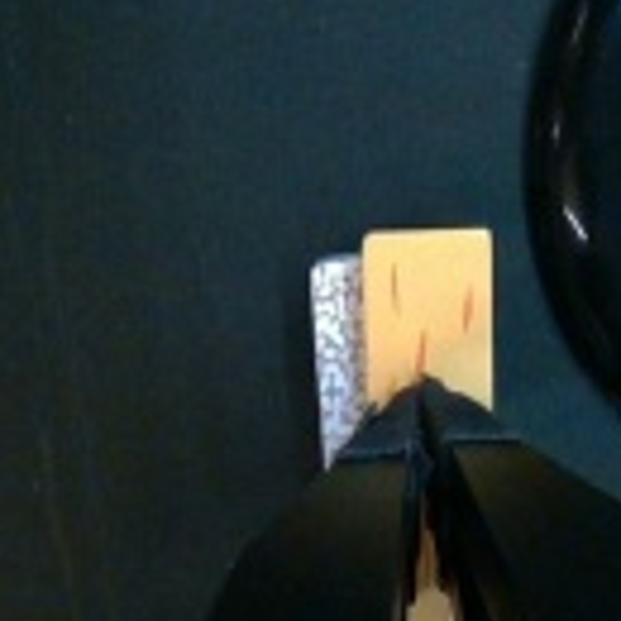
Prompt: please estimate depth for the egg block at (x=432, y=308)
Response: ~5.6in.

Prompt: Which of the rice at (x=341, y=346) or the spot at (x=31, y=537) is the shorter distance from the camera?
Response: The rice at (x=341, y=346).

Prompt: So is the spot at (x=580, y=250) further from the camera than 13in, would you say? (Y/N)
Response: N.

Prompt: What's the distance from my viewpoint to the spot at (x=64, y=121)?
Response: ~7.2in.

Prompt: I'd like the distance from the camera to the spot at (x=374, y=145).
Response: ~7.0in.

Prompt: Could you check if the spot at (x=317, y=241) is closer to the camera than 3.9in? (Y/N)
Response: N.

Prompt: Depth reading at the spot at (x=74, y=246)?
Response: ~7.2in.

